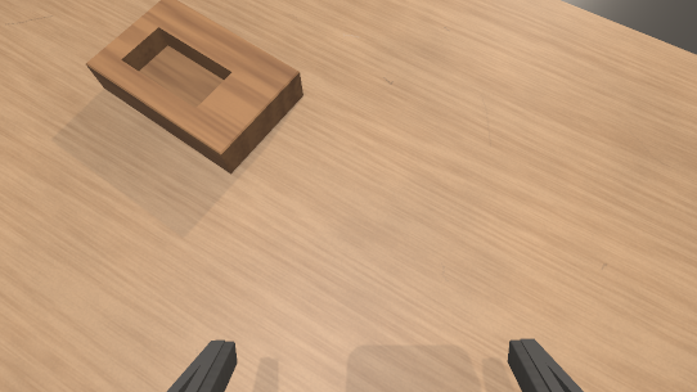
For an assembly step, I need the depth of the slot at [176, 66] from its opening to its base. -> About 0.9 cm
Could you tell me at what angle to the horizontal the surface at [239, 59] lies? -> About 0°
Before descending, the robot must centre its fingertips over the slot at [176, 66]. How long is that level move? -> About 12.3 cm
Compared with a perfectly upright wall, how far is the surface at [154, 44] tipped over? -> About 0°
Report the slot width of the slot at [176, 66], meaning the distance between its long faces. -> About 1.9 cm
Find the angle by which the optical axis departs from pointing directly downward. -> About 26°
